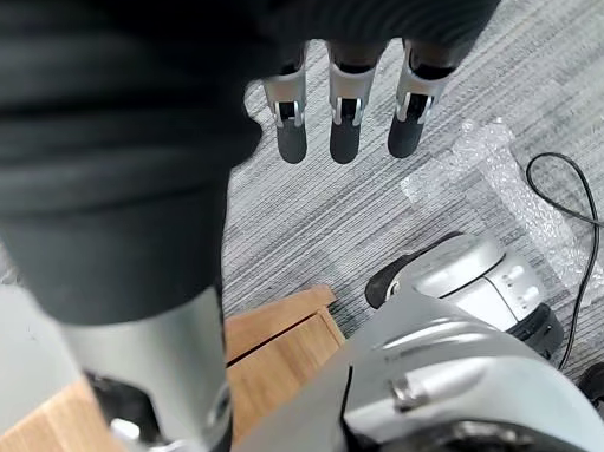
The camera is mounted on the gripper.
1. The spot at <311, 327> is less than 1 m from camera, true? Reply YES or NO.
YES
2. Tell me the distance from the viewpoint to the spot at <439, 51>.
0.113 m
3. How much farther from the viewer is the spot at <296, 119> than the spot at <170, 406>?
0.103 m
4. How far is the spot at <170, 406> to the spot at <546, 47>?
0.744 m
